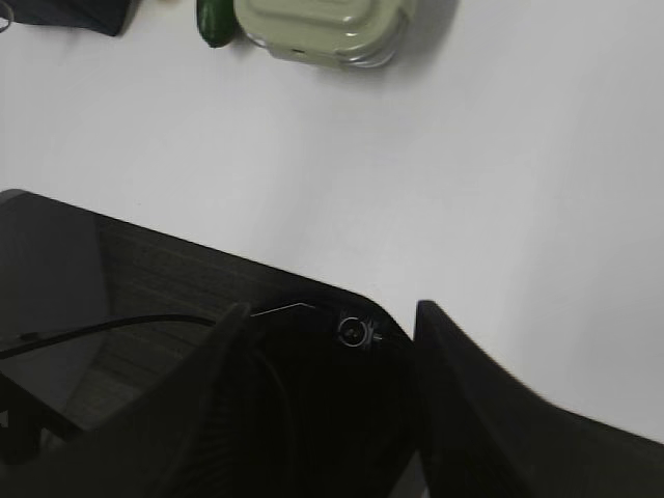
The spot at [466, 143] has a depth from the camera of 11.8 inches.
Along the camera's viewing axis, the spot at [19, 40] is 16.8 inches out.
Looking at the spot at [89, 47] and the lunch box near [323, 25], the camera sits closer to the lunch box near [323, 25].
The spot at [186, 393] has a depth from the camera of 3.2 inches.
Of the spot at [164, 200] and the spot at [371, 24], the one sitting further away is the spot at [164, 200].
